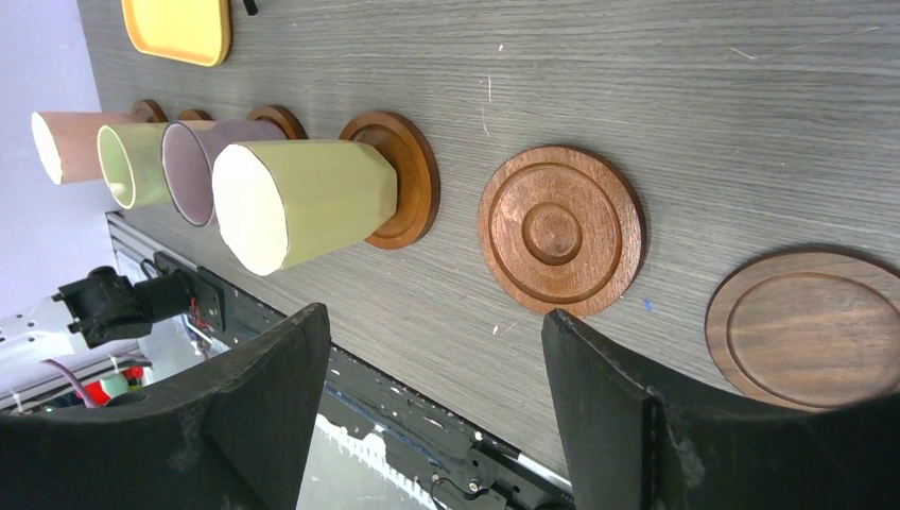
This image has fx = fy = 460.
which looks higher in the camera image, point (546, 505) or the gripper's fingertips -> the gripper's fingertips
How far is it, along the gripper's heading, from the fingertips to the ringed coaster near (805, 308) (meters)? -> 0.039m
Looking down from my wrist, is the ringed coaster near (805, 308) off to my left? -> no
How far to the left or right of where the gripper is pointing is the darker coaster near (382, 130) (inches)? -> left 1.7in
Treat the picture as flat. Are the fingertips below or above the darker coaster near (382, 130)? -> below
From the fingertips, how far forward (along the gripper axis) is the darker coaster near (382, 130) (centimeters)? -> 21.7cm
